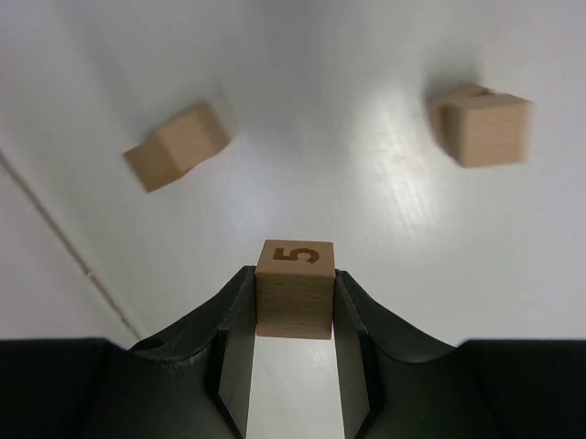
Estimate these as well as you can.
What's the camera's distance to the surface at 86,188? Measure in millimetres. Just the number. 273
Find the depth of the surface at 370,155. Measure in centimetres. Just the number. 24.2
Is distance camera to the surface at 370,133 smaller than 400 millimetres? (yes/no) Yes.
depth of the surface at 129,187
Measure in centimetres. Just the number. 26.9
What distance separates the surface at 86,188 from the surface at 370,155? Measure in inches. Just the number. 8.4
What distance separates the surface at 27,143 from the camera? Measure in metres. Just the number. 0.261
